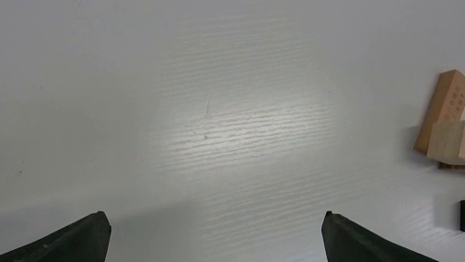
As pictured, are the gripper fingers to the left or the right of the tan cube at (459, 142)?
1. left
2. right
1. left
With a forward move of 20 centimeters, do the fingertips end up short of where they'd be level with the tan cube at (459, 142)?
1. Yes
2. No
2. No
